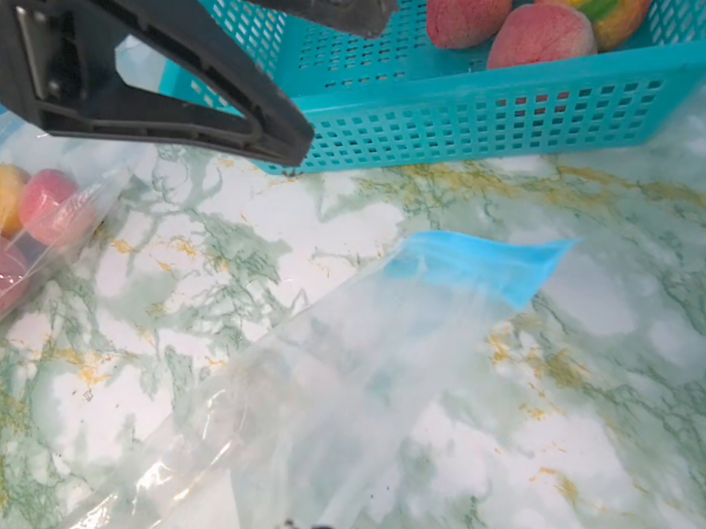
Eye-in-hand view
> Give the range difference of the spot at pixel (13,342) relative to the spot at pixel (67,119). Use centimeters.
Roughly 26.1 cm.
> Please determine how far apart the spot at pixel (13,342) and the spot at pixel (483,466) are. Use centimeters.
Roughly 38.7 cm.
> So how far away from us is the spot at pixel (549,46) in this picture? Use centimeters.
Roughly 31.9 cm.
